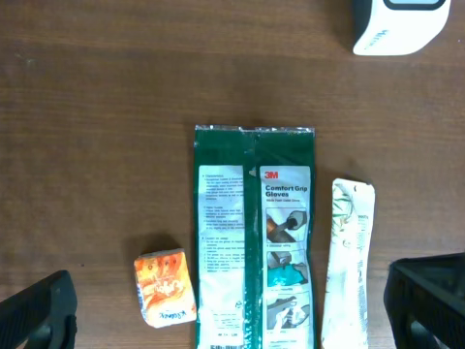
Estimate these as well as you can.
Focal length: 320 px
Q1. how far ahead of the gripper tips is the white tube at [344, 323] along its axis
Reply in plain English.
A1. The forward distance from the fingertips along the gripper's axis to the white tube is 0.181 metres.

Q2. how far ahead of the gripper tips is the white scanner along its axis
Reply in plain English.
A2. The forward distance from the fingertips along the gripper's axis to the white scanner is 0.304 metres.

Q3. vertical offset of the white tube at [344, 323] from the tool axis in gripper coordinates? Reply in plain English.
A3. The up/down move of the end effector in its own frame that lines it up with the white tube at [344, 323] is 0.244 metres down.

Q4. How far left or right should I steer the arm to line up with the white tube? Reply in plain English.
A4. Relative to the jaws, the side-to-side position of the white tube is 0.131 metres right.

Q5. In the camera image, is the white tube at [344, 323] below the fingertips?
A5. Yes.

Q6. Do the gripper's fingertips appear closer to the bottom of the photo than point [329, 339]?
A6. No.

